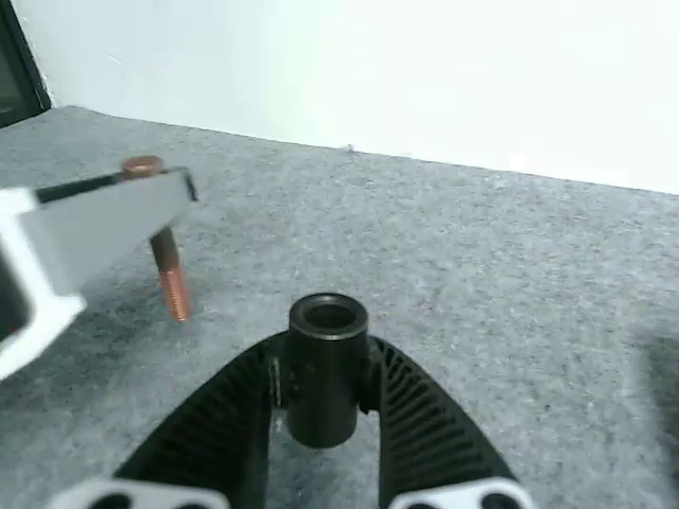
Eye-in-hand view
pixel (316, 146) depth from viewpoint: 48.9 centimetres
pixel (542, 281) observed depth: 30.1 centimetres
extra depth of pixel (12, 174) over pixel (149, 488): 40.8 centimetres
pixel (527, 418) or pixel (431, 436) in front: Pixel (431, 436)
